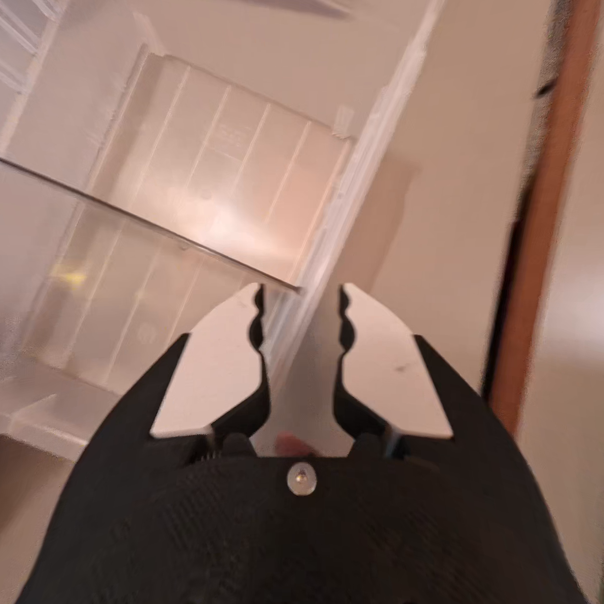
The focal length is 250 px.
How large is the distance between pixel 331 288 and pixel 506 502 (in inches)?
6.56

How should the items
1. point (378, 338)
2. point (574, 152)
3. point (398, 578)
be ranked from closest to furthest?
point (398, 578) → point (378, 338) → point (574, 152)

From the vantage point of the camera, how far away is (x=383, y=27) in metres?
0.203

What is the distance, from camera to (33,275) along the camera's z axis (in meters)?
0.202

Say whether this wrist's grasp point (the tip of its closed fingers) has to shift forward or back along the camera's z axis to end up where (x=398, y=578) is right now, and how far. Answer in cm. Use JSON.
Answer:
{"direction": "back", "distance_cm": 10.6}

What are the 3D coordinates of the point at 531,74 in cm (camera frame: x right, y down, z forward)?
(18.6, -18.5, 20.5)

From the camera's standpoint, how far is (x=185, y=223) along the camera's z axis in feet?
0.670

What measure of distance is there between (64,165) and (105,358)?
0.157 m

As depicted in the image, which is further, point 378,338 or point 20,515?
point 20,515

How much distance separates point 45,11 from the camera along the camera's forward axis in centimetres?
19.5

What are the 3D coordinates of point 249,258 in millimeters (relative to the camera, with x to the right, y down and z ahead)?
(-43, -35, 206)

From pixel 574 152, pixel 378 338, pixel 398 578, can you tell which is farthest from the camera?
pixel 574 152

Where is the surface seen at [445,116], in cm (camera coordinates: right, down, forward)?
(11.6, -15.0, 20.6)

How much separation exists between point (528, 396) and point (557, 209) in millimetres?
147

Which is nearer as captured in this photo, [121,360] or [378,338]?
[378,338]

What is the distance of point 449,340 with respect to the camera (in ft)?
0.693

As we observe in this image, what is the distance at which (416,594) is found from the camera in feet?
0.123

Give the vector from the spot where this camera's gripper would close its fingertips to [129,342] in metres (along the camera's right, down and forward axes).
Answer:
(-0.140, 0.041, 0.060)

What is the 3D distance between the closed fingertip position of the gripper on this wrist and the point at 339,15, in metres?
0.229

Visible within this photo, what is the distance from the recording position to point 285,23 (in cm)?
20.2

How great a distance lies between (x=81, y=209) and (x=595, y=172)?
1.309 feet

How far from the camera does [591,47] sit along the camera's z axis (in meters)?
0.191

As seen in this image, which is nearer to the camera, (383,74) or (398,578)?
(398,578)

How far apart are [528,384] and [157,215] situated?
32.2cm

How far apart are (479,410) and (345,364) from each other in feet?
0.121

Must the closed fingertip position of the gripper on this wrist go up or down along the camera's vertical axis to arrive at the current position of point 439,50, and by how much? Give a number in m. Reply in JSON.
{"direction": "up", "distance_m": 0.194}

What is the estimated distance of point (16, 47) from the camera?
0.193 meters
